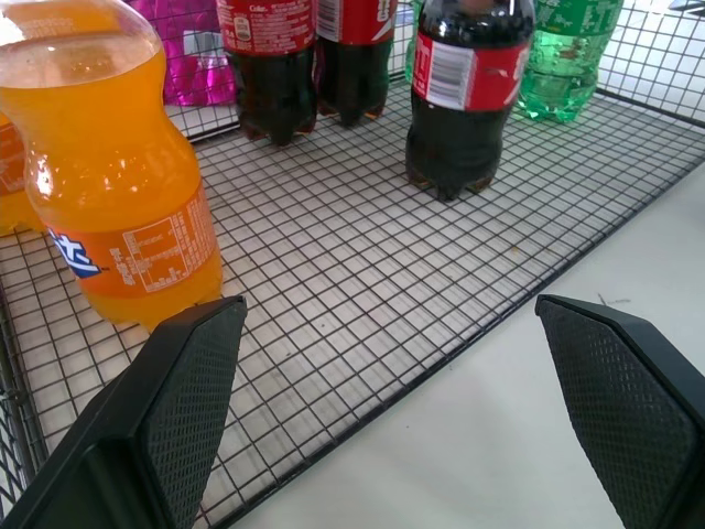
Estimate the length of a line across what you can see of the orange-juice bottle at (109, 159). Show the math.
Real size ≈ 6.1 cm
Edges: (26, 186), (184, 137)
Size in the image = √((184 - 26)² + (186 - 137)²) = 165 px
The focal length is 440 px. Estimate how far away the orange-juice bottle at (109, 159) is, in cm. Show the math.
Distance from the camera = focal length · real size / size in the image = 440 · 6.1 / 165 = 16.3 cm
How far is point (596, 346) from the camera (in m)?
0.080
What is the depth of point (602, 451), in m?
0.078
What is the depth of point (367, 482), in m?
0.159
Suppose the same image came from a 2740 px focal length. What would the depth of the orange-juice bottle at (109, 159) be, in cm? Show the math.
Distance from the camera = focal length · real size / size in the image = 2740 · 6.1 / 165 = 101.3 cm
